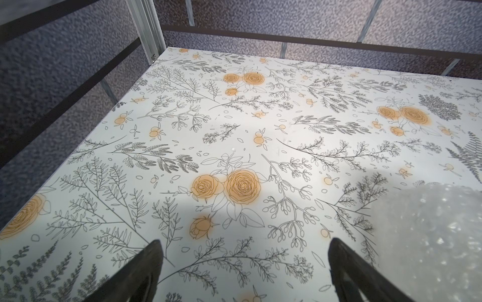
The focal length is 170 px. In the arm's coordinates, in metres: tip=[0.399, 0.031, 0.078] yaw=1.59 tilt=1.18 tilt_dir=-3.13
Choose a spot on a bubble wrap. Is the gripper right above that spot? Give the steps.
Bubble wrap: pixel (429, 219)
Spot straight below the gripper: (241, 265)
Error right in the image ≈ 0.121 m
Error up in the image ≈ 0.016 m
Image right, in the arm's axes = (cos(yaw), sin(yaw)) = (cos(1.59), sin(1.59)) = (-0.019, 1.000)
Image up, in the arm's axes = (-sin(yaw), cos(yaw)) = (-1.000, -0.019)
Move = error right × image right + error up × image up = 0.121 × (-0.019, 1.000) + 0.016 × (-1.000, -0.019) = (-0.018, 0.121) m
Target = tip + move = (0.399, 0.031) + (-0.018, 0.121) = (0.381, 0.152) m
Length of the move = √((-0.018)² + 0.121²) = 0.122 m
Lined up (within 0.02 m)? 0.122 ≥ 0.02, so no
